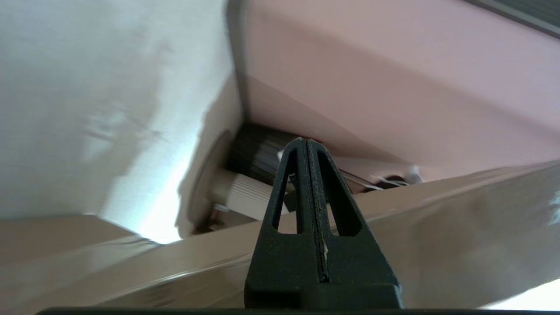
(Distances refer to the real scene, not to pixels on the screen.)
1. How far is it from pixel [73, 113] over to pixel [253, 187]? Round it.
29 in
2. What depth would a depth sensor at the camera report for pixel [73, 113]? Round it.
14 in
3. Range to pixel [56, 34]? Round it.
12 in
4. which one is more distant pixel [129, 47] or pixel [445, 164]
pixel [445, 164]
